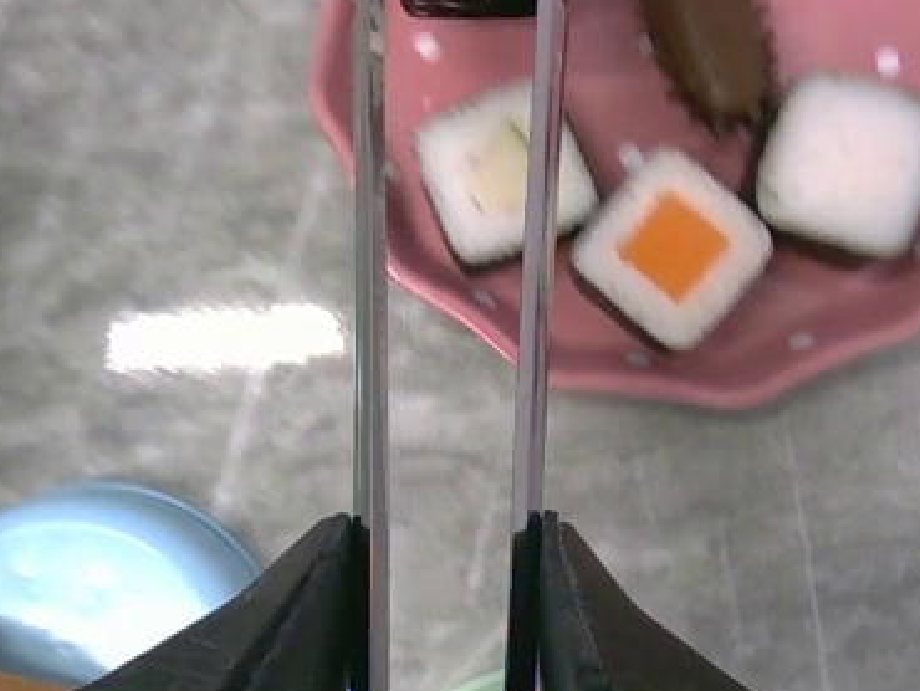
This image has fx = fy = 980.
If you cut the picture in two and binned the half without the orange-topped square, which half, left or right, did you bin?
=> left
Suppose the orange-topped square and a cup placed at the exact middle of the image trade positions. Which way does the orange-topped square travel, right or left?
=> left
